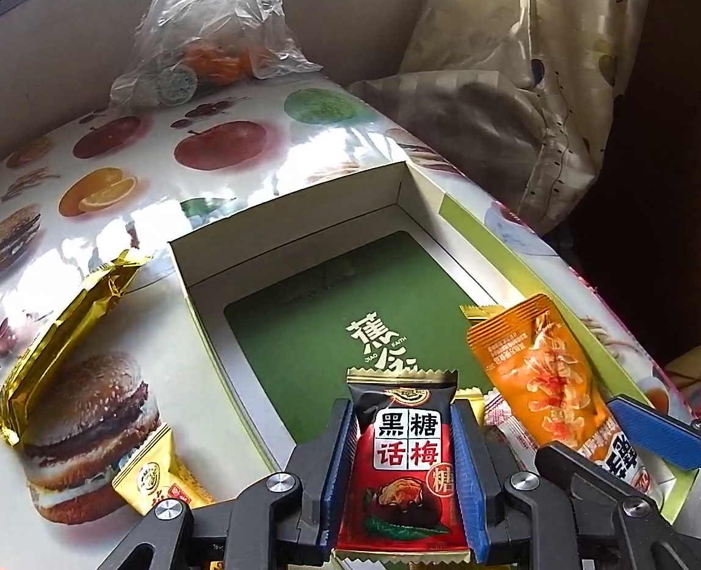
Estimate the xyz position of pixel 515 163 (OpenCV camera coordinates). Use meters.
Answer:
(0.245, -0.190, 0.513)

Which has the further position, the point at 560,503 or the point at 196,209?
the point at 196,209

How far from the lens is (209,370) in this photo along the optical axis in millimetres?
170

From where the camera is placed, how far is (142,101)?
0.341m

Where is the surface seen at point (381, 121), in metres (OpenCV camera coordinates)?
(0.025, -0.154, 0.330)

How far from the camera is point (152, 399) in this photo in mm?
157

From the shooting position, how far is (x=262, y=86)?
0.382m

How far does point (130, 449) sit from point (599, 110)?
26.14 inches

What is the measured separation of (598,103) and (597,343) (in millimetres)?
493

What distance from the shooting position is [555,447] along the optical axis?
111 millimetres

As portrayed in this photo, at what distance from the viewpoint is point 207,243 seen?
18.2cm

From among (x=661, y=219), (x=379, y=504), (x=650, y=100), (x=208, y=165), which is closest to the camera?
(x=379, y=504)

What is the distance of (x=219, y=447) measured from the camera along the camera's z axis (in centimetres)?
14.7

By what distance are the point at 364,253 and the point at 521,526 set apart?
0.568ft

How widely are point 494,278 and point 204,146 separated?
0.258m

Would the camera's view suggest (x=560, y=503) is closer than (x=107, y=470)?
Yes

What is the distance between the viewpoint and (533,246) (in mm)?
235
